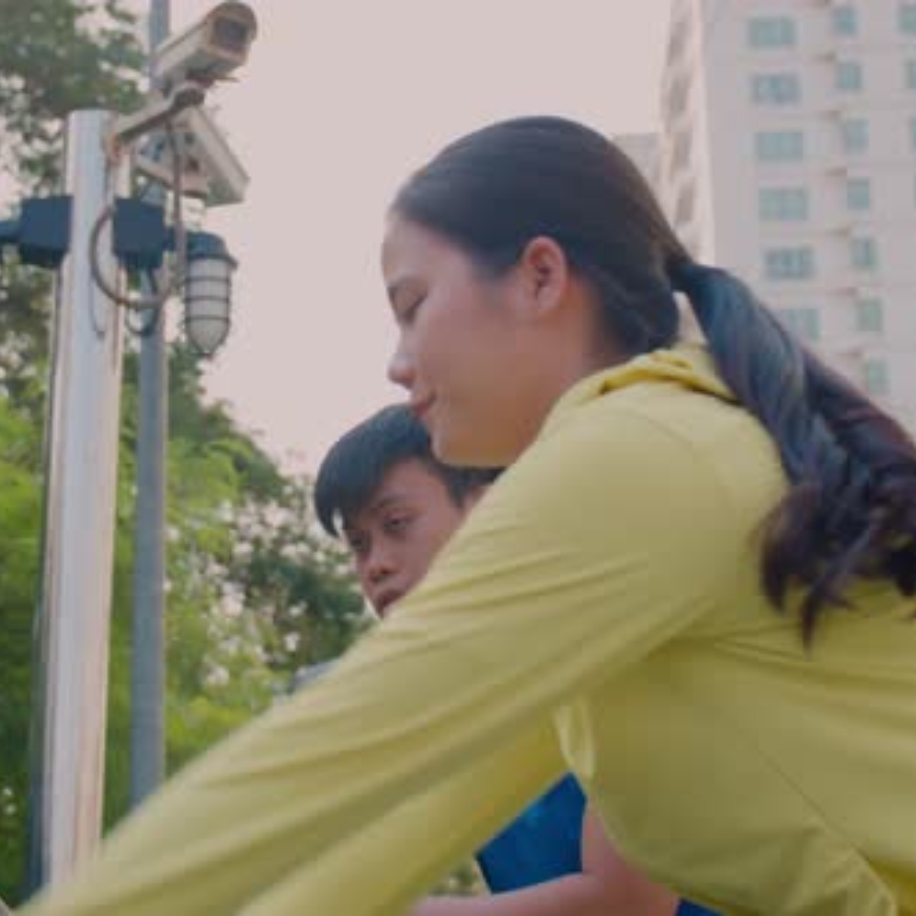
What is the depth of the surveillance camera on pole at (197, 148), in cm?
557.0
